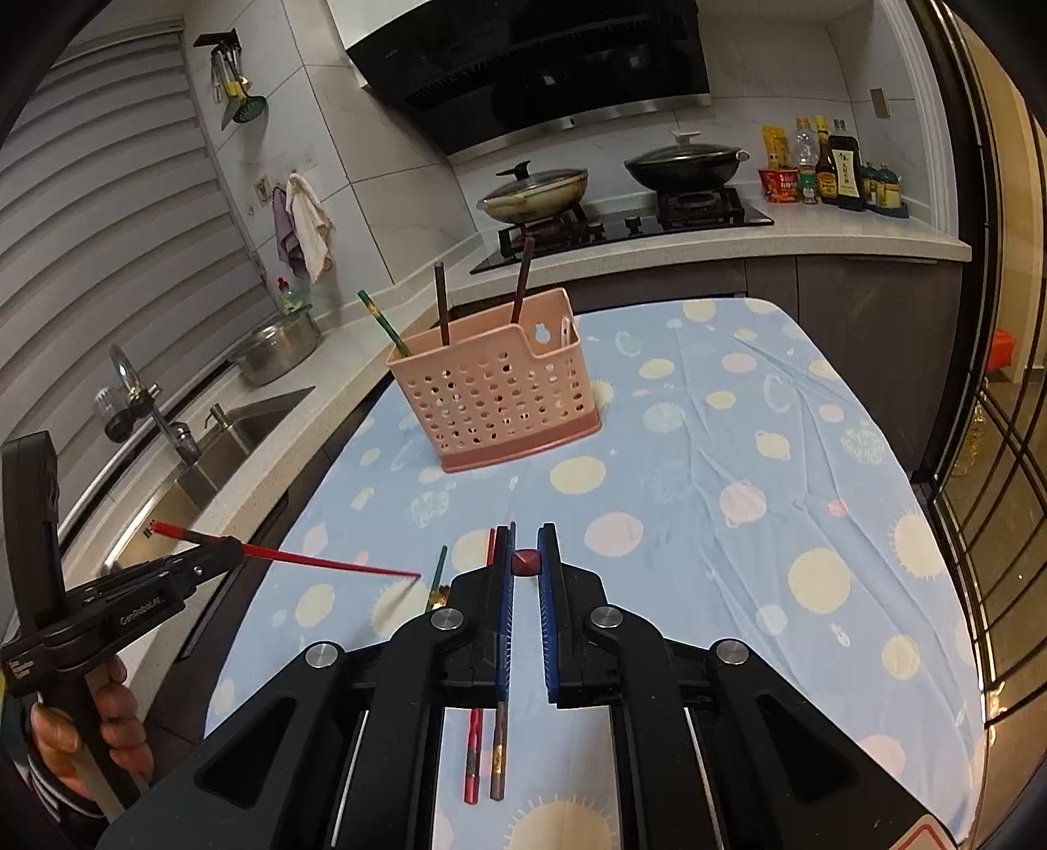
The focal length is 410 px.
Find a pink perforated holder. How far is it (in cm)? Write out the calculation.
Location: (496, 397)
Edges: (414, 412), (583, 358)
Size in the image = sqrt((583 - 414)^2 + (412 - 358)^2) = 177 px
True size: about 17.8 cm
Depth = focal length * true size / size in the image = 410 * 17.8 / 177 = 41.2 cm
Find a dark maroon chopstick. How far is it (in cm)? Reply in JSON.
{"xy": [521, 288], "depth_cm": 33.9}
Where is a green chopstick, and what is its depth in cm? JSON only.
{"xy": [401, 346], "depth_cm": 41.1}
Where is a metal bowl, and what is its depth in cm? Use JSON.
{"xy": [281, 340], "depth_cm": 84.5}
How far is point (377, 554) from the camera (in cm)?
38.0
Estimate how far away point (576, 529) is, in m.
0.336
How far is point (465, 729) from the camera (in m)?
0.222
